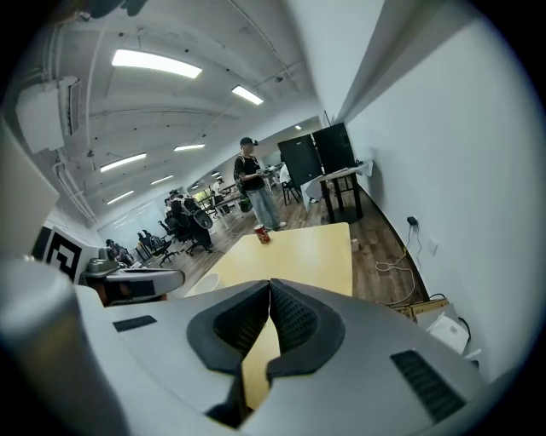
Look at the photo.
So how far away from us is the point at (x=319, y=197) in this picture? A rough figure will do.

The camera is 216 cm from the point at (x=319, y=197).

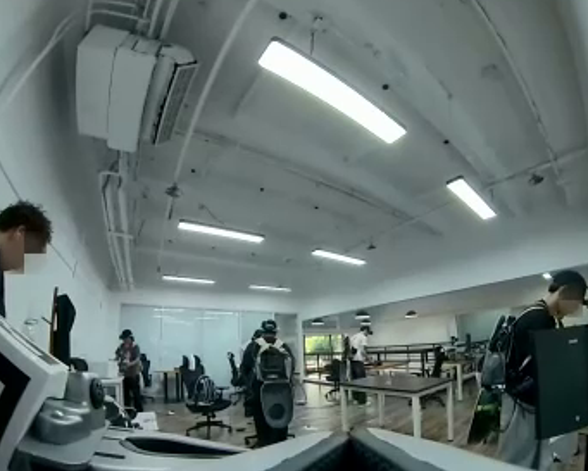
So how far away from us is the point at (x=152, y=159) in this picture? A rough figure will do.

The camera is 347 cm from the point at (x=152, y=159).

